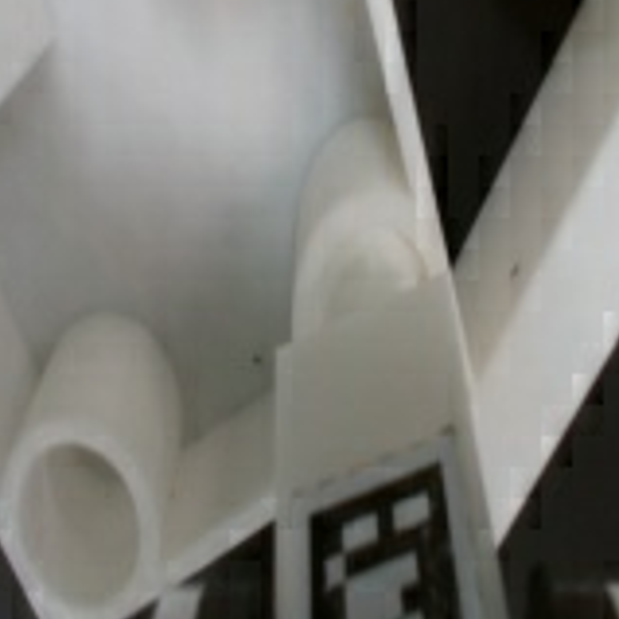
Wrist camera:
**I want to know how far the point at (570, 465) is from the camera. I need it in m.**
0.167 meters

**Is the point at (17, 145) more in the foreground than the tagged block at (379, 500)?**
no

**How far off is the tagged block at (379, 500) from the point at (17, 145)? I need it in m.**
0.099 meters

